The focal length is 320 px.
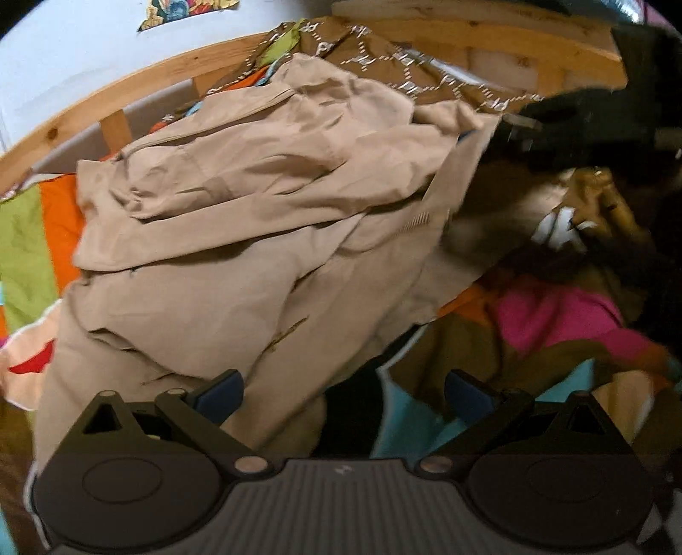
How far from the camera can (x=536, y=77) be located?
38.4 cm

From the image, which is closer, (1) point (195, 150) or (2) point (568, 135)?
(2) point (568, 135)

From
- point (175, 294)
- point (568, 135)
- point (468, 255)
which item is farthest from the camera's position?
point (468, 255)

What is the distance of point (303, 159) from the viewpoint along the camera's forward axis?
0.970ft

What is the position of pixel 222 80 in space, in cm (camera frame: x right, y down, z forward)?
(-23.2, -40.3, 45.8)

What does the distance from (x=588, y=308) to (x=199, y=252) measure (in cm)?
30.1

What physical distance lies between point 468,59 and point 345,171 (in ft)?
1.348

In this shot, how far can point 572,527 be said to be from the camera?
0.109 feet

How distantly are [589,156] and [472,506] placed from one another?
16.7cm

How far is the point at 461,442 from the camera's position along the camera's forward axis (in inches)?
2.70

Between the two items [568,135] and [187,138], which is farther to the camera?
[187,138]

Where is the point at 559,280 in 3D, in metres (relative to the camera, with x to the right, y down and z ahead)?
(0.159, -0.013, 0.201)

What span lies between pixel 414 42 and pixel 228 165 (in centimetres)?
48.9

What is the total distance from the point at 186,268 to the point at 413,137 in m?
0.286

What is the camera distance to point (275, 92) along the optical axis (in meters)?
0.357

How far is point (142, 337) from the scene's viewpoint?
0.173 m

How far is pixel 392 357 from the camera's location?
0.639ft

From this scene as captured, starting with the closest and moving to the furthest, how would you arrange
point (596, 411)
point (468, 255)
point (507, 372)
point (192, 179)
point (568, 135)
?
point (596, 411) → point (568, 135) → point (507, 372) → point (468, 255) → point (192, 179)

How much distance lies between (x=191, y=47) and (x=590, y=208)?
0.719m

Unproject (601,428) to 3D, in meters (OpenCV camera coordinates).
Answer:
(0.071, 0.037, 0.062)

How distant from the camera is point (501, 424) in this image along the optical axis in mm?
74

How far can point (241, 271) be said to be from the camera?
22.4 centimetres

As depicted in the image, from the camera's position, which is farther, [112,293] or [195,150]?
[195,150]
